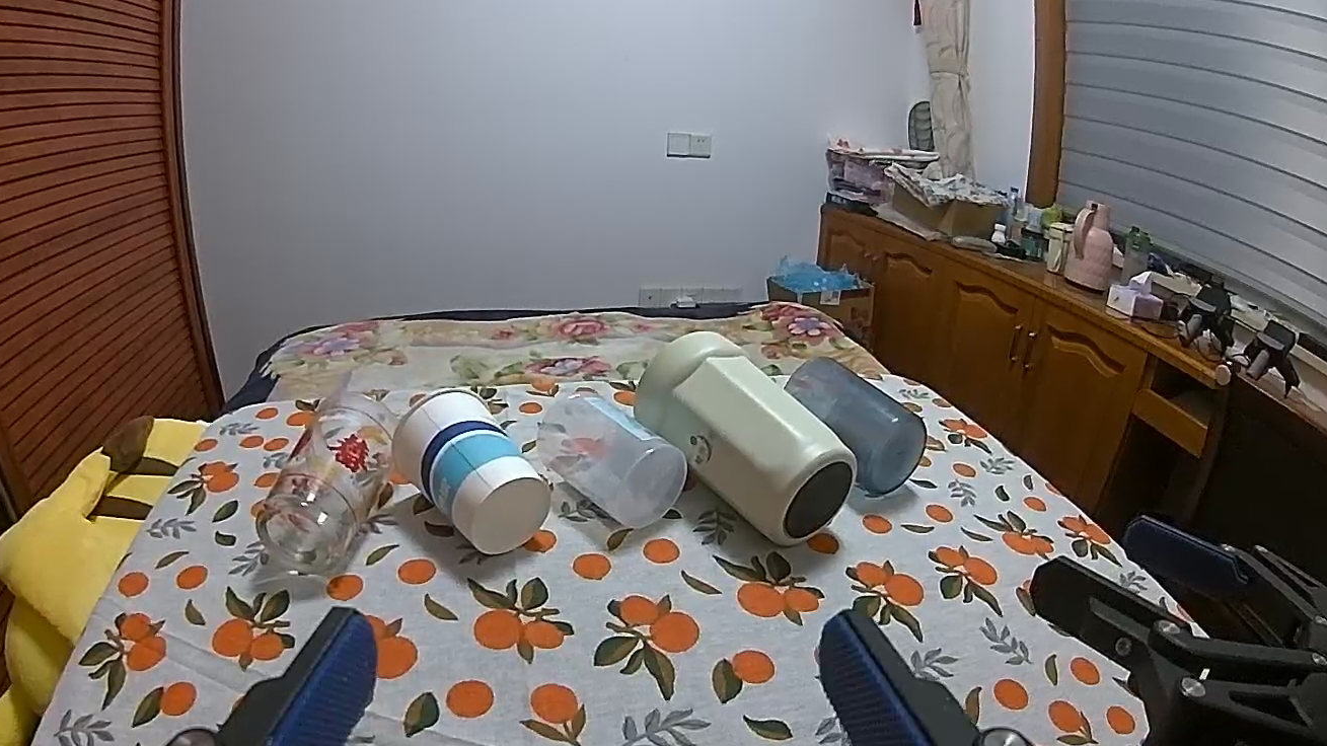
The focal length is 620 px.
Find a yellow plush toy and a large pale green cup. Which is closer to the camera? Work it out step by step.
Yellow plush toy: at (75, 534), depth ~ 41.0 cm
Large pale green cup: at (744, 448), depth ~ 33.8 cm
Comparison: 33.8 < 41.0
Answer: large pale green cup
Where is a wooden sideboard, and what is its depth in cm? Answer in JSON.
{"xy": [1013, 342], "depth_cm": 139.3}
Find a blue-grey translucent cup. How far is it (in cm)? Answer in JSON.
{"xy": [861, 423], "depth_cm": 38.8}
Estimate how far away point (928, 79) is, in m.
1.986
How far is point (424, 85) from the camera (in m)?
1.808
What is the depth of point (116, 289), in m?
0.785
